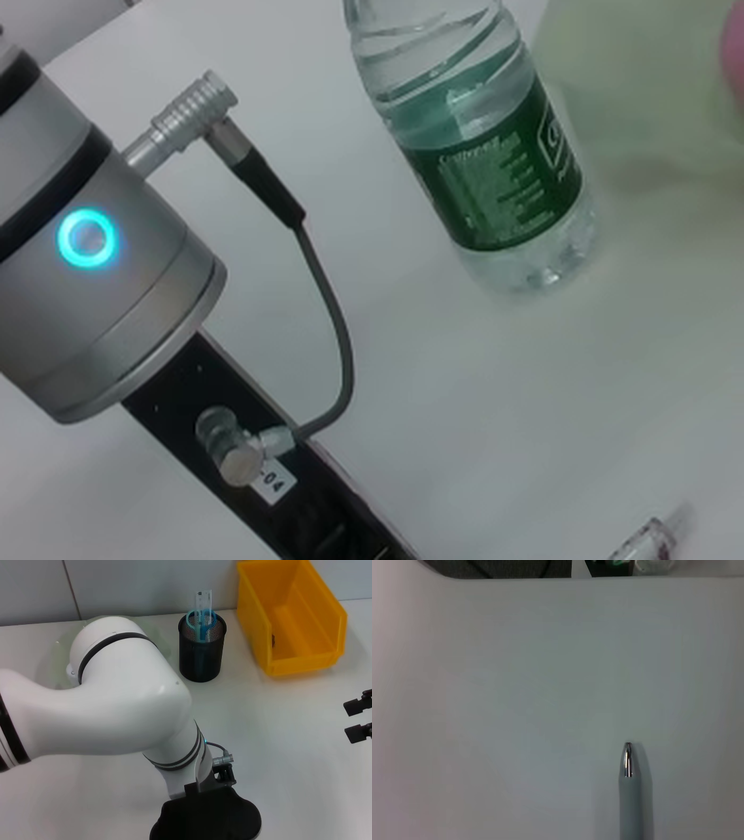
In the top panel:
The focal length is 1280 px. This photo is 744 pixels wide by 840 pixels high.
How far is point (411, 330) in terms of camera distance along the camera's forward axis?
53.2cm

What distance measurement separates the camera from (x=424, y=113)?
0.461 meters

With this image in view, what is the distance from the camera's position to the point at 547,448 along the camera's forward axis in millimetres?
454

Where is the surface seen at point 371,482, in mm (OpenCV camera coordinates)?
(0, 75, 481)

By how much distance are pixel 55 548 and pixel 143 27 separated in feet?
1.428

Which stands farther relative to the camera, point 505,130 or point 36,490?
point 36,490

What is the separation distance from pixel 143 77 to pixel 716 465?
1.667 feet

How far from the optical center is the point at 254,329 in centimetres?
58.1

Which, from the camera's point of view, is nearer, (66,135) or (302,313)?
(66,135)

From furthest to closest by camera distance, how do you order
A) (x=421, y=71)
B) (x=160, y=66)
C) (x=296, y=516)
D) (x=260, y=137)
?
(x=160, y=66), (x=260, y=137), (x=421, y=71), (x=296, y=516)

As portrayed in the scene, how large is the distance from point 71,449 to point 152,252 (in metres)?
0.300

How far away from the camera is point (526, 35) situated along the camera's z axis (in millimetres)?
656

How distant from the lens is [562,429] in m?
0.457

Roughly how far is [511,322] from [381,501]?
9.0 centimetres

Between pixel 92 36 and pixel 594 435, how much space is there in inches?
22.01

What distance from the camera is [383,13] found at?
1.465 ft

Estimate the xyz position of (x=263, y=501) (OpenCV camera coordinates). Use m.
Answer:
(-0.027, 0.055, 0.320)

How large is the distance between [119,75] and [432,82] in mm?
422

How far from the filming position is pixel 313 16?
2.542 feet

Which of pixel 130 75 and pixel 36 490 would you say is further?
pixel 130 75

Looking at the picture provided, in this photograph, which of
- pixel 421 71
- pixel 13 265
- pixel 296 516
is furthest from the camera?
pixel 421 71

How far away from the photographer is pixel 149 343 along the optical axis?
29.9 centimetres

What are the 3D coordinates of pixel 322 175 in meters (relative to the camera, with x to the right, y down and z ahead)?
(-0.025, -0.052, 0.648)
